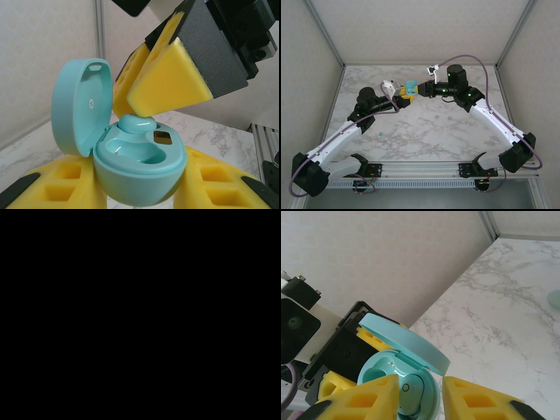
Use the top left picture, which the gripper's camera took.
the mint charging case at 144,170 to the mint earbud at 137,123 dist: 35 mm.
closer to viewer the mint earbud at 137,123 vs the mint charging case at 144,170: The mint charging case.
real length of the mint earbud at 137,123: 20 mm.
